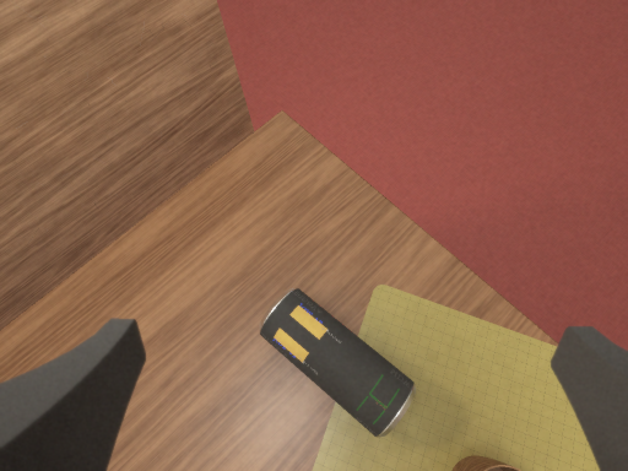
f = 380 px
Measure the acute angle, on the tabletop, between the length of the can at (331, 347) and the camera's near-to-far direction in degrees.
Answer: Approx. 46 degrees.
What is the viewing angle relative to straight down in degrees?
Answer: Approx. 22 degrees.
